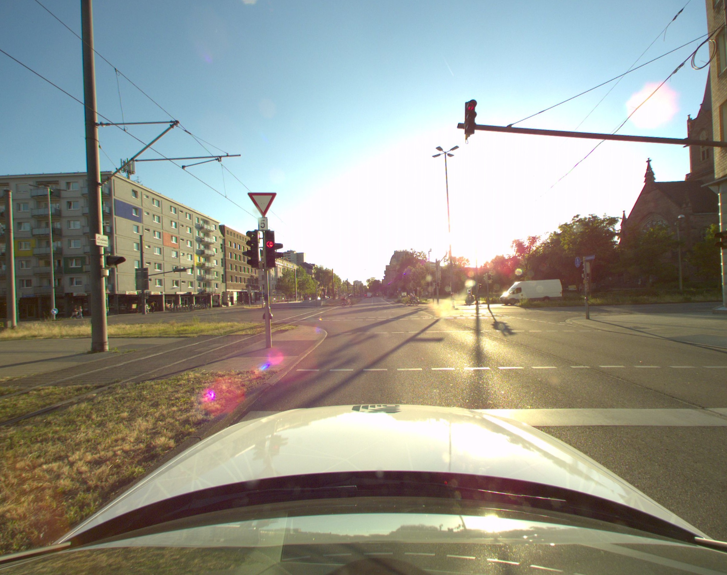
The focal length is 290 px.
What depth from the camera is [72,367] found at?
7229 mm

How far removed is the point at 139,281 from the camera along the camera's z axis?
4495cm

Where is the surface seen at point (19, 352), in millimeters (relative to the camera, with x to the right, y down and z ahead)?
(-10683, 2000, 9410)

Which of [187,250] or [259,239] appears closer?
[259,239]

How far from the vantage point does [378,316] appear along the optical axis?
20.6 m

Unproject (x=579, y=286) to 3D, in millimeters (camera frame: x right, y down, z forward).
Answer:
(46422, -115, 61289)

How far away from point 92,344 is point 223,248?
71427 millimetres

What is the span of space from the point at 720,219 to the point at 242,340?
92.0 meters

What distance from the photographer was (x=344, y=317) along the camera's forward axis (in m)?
20.2

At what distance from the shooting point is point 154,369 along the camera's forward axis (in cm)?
674

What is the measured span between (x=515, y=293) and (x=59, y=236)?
6390cm

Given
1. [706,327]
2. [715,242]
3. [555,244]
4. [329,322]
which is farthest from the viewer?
[555,244]

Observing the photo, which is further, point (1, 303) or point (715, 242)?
point (1, 303)

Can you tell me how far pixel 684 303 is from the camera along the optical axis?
23.6m

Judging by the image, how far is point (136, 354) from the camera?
8804mm

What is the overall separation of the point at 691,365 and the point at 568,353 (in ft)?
6.92

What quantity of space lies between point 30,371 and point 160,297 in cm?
5502

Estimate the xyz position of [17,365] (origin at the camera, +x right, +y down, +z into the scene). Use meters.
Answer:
(-8.59, 1.93, 7.51)

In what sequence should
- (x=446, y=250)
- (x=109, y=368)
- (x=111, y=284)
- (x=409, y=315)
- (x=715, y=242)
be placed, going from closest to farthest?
(x=109, y=368) → (x=715, y=242) → (x=409, y=315) → (x=446, y=250) → (x=111, y=284)

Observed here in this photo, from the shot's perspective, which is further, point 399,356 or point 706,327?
point 706,327

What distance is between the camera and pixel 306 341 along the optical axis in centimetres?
982

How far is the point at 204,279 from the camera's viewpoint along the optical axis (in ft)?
221

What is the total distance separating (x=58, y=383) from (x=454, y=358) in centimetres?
823
